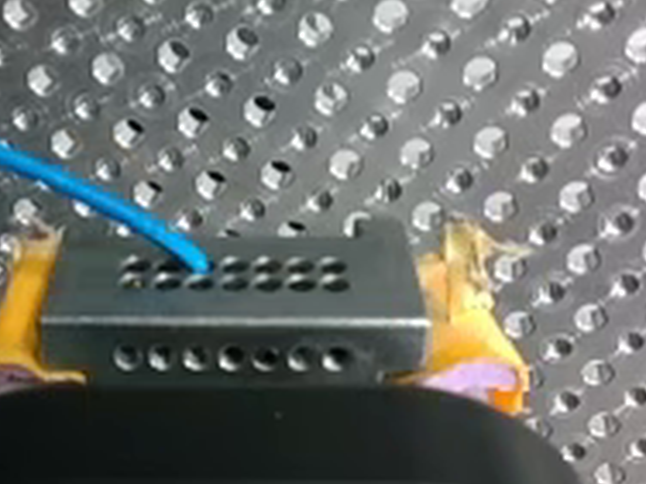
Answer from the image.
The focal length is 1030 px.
Prompt: Is it the case that the spot at column 644, row 176 is closer to the camera than the grey connector @ column 231, row 303?
a) No b) Yes
Response: a

Prompt: Check: the spot at column 637, row 348 nearer than 180 millimetres to camera?
a) Yes b) No
Response: b

Prompt: Can you tell me whether the spot at column 499, row 163 or the spot at column 118, row 451 is closer to the camera?
a) the spot at column 499, row 163 b) the spot at column 118, row 451
Response: b

